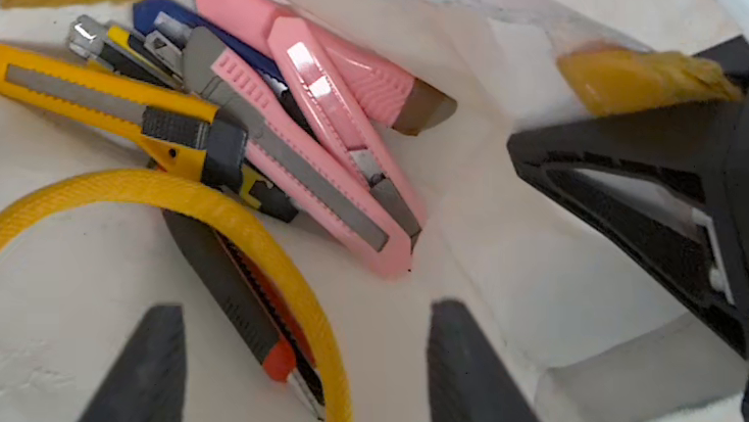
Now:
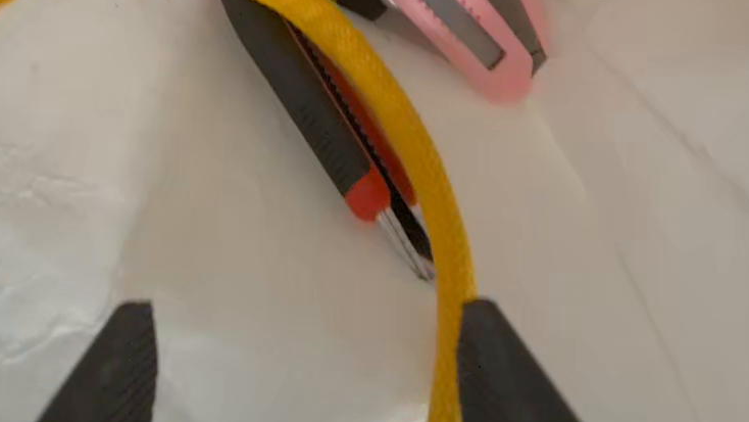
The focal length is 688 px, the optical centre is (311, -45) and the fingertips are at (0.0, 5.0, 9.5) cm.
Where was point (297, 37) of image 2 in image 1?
[223, 242]
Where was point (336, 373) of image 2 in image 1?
out of view
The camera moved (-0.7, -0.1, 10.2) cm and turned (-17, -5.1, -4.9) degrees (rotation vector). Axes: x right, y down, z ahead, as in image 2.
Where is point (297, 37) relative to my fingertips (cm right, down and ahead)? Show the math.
Match in image 1: (223, 242)
Lens distortion: small, but non-square pixels can throw off triangulation
Depth ≈ 22.1 cm
Right of the camera = (x − centre x) × depth ÷ focal length = (297 − 311) × 22.1 ÷ 688 = -0.4 cm
Down from the camera = (y − centre y) × depth ÷ focal length = (37 − (-45)) × 22.1 ÷ 688 = 2.6 cm
From the fingertips = (right, down, depth) − fingertips = (-0.4, 2.6, 22.1) − (0.0, 5.0, 9.5) = (-0.4, -2.4, 12.6) cm
Would closing now pinch that exact spot? no
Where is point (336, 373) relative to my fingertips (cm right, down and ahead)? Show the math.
Match in image 1: out of view, so can't triangulate
Depth ≈ 18.2 cm
Right of the camera ≈ 0.7 cm
Down from the camera ≈ 10.4 cm
From the fingertips = (right, down, depth) − fingertips = (0.7, 10.4, 18.2) − (0.0, 5.0, 9.5) = (0.7, 5.4, 8.7) cm
Would closing now pinch that exact spot? no
